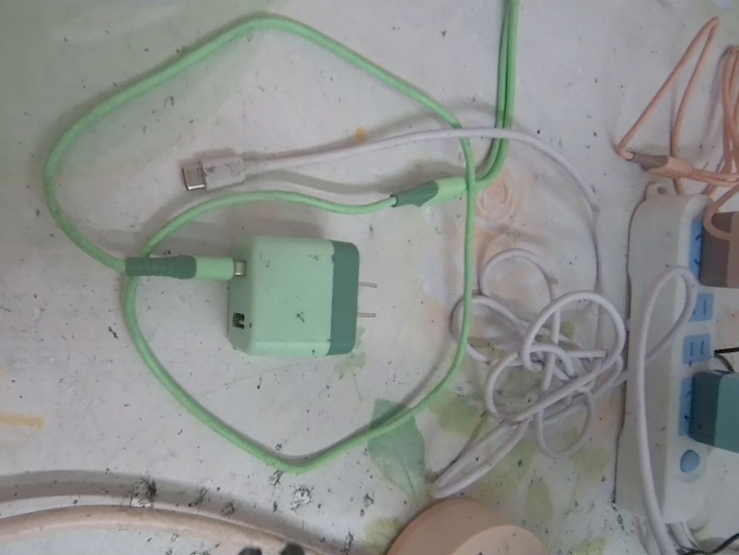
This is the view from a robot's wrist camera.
Please give distance of the white power strip near [657, 370] from the spot at [68, 240]. No need to be exact. Spell it out.
thirty-four centimetres
Given the spot at [700, 127] and the spot at [295, 327], return the one closer to the camera.
the spot at [295, 327]
Please compare the spot at [614, 531] and the mint green charger near [293, 304] and say which is nearer to the camera.
the mint green charger near [293, 304]
